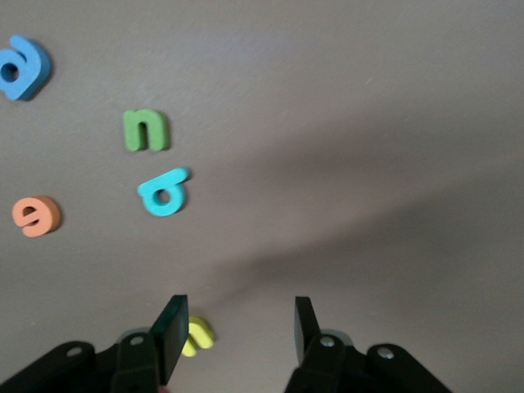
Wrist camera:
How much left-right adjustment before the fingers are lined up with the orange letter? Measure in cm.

left 13.3 cm

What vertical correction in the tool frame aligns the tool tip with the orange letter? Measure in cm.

up 4.5 cm

